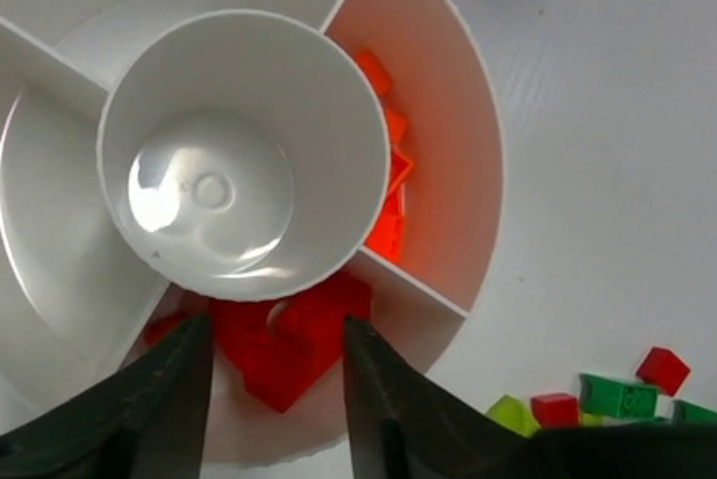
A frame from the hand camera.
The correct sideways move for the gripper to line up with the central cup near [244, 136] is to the left.
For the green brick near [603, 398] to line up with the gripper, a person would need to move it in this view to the left.
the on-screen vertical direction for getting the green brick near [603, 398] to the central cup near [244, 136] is up
